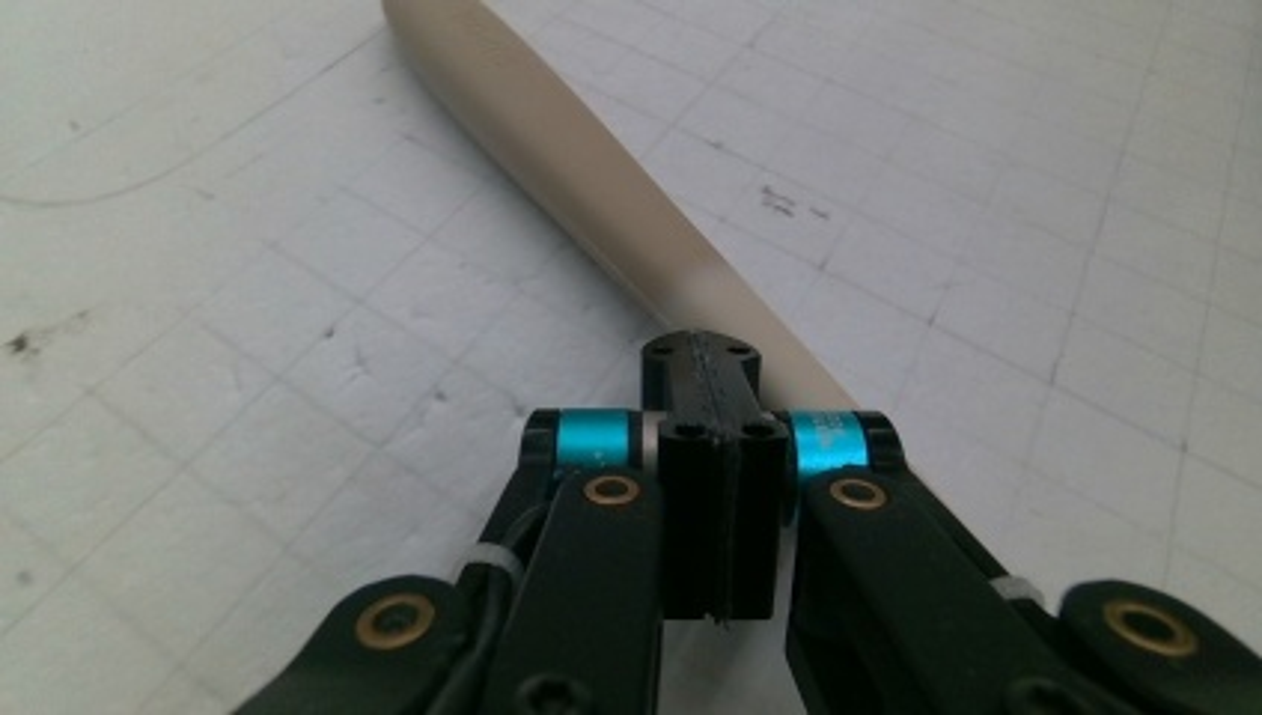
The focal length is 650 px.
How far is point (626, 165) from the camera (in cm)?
12.2
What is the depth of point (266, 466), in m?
0.104
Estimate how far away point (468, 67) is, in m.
0.134
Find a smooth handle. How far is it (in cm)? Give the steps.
Position in the image: (596, 180)
Endpoints: (580, 242), (647, 175)
Size in the image = √((647 - 580)² + (242 - 175)²) = 95 px
Physical size ≈ 1.8 cm
Depth = focal length · physical size / size in the image = 650 · 1.8 / 95 = 12.3 cm
